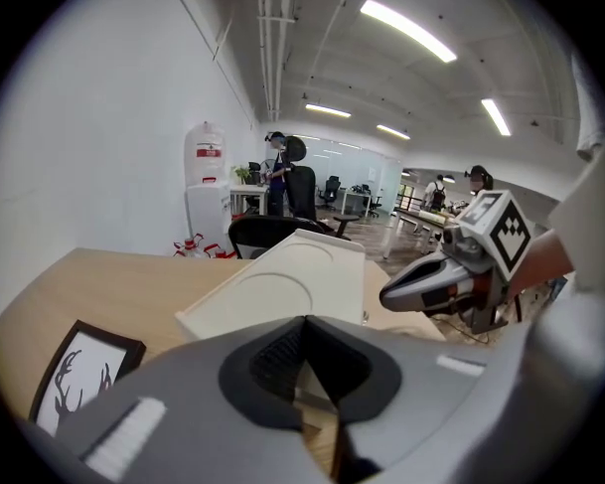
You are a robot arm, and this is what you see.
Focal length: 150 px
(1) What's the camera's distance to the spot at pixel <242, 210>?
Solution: Depth: 3.03 m.
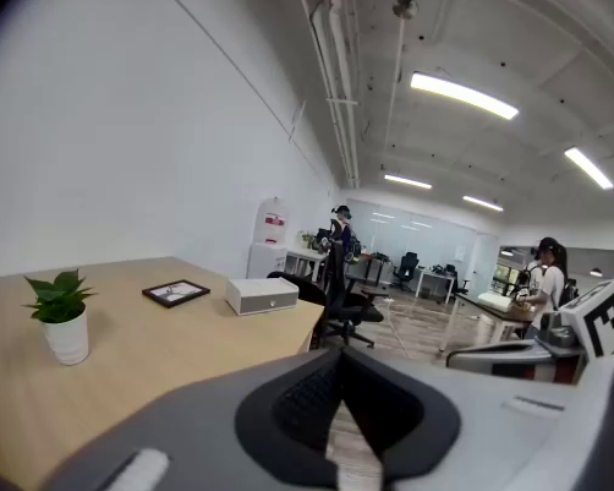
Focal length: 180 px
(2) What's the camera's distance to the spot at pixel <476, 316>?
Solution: Depth: 2.95 m.
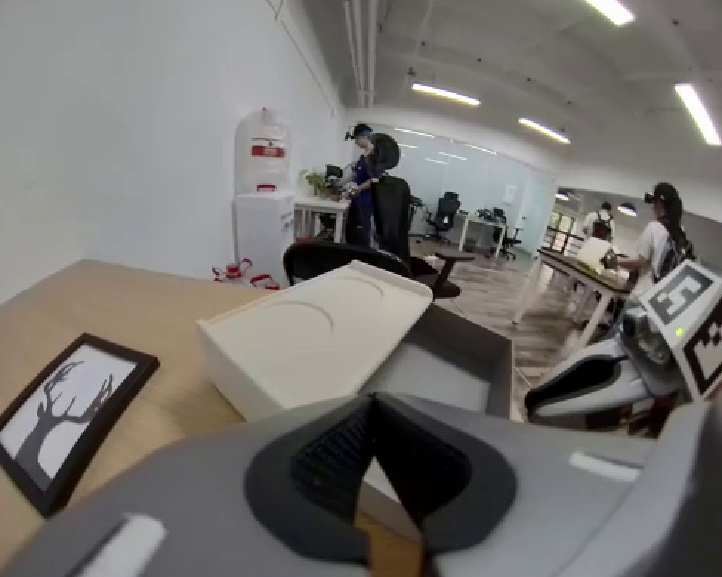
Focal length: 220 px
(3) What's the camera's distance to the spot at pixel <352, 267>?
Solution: Depth: 0.34 m.
